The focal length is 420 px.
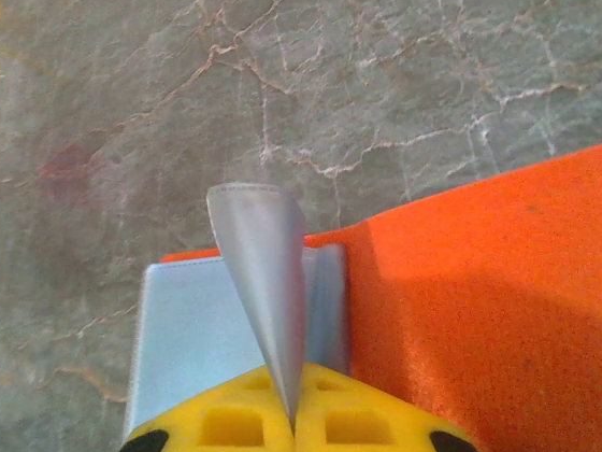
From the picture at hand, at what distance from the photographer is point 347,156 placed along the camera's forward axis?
11.4 centimetres

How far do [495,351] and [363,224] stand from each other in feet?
0.136

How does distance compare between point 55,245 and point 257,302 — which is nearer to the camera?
point 257,302

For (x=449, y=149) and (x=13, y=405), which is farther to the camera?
(x=13, y=405)

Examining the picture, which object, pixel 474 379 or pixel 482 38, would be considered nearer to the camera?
pixel 474 379

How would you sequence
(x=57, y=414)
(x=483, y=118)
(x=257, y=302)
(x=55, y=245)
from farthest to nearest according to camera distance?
1. (x=55, y=245)
2. (x=57, y=414)
3. (x=483, y=118)
4. (x=257, y=302)

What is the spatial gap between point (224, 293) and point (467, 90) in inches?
3.12

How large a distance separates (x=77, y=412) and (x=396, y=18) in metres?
0.175

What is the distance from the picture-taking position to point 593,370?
0.228 ft

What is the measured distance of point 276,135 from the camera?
0.130 m

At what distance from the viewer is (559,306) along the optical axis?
2.96 inches

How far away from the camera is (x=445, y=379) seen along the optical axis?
0.082 meters

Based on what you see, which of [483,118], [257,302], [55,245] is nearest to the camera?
[257,302]

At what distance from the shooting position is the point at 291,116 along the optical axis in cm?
12.8

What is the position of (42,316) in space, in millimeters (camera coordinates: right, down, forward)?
(-117, 41, 187)

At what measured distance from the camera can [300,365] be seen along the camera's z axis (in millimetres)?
73

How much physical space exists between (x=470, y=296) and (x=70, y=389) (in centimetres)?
15.7

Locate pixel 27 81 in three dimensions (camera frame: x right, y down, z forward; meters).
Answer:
(-0.166, -0.088, 0.252)

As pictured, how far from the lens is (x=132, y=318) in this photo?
15.2cm

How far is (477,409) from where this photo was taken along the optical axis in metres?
0.078

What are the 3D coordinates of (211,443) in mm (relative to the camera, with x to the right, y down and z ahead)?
(-15, 36, 69)

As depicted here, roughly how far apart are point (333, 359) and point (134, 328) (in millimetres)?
87
